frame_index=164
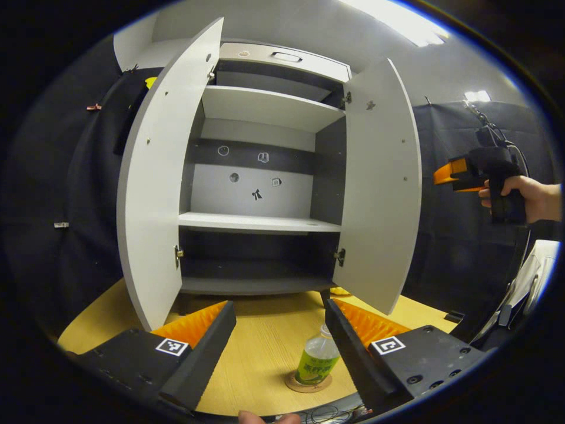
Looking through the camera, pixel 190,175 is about 595 millimetres away.
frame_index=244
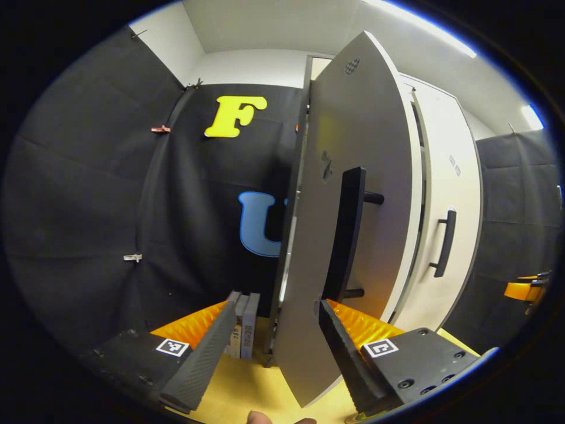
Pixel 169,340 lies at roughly 63 millimetres from the camera.
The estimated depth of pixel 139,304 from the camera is 653 millimetres.
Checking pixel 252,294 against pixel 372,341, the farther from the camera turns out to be pixel 252,294.
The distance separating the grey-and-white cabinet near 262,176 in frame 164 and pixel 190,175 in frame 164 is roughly 287 millimetres.
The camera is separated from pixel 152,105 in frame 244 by 621 millimetres.
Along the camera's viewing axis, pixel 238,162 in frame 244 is 849 millimetres out.
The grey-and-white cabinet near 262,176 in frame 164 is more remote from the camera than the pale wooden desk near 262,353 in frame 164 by 418 millimetres.
